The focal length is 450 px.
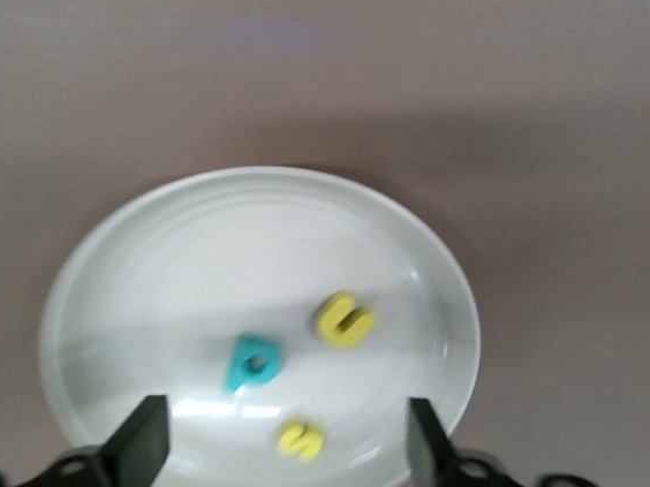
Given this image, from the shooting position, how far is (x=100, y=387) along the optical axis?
21.7 centimetres

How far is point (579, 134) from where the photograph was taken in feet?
0.67

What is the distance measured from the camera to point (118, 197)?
197 millimetres

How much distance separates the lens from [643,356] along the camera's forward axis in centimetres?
25.4

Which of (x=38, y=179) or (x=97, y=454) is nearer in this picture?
(x=97, y=454)

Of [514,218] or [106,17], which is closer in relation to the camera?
[106,17]

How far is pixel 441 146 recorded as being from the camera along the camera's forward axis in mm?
201

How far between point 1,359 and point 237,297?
0.414 ft

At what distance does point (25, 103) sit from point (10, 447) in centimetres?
18.8

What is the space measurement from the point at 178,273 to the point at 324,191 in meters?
0.08

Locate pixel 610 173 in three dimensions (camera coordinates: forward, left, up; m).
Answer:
(0.212, -0.136, 0.034)

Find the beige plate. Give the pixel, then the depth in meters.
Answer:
[156, 282], 0.207 meters

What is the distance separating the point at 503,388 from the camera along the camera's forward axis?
0.25m

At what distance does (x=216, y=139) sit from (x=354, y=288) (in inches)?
3.69

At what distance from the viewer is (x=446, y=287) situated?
0.679 ft

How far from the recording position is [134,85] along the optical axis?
181 millimetres

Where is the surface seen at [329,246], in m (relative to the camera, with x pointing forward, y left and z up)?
(0.207, -0.002, -0.002)

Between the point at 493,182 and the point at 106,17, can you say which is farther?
the point at 493,182
